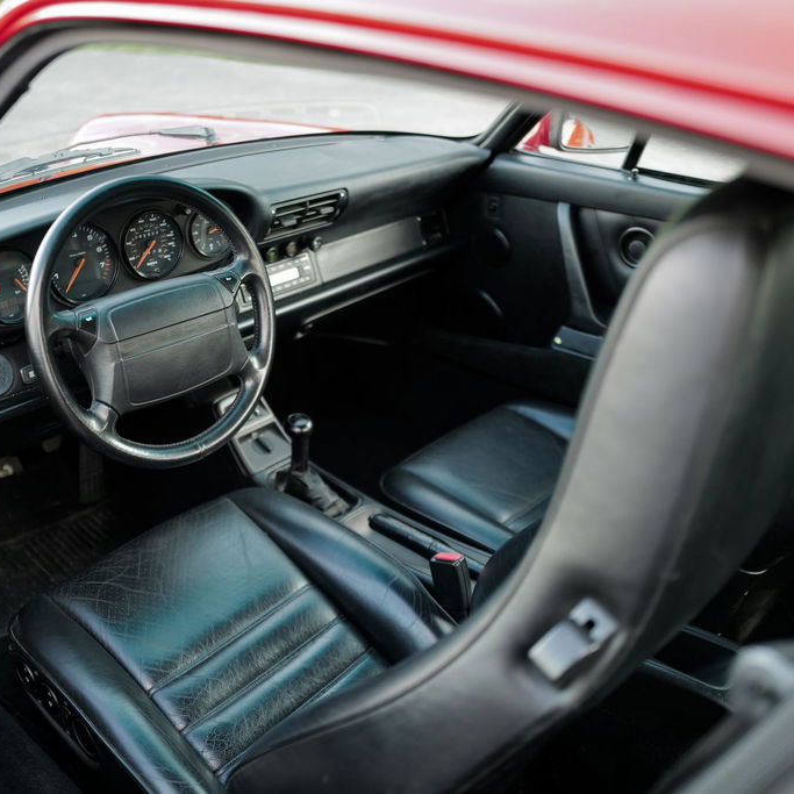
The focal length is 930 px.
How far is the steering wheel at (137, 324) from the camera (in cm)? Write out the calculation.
Edge pixels: (150, 176), (150, 468)
Real size ≈ 39.6 cm
Size in the image = 468 − 176 = 292 px
Depth = focal length × real size ÷ size in the image = 930 × 39.6 ÷ 292 = 126.1 cm
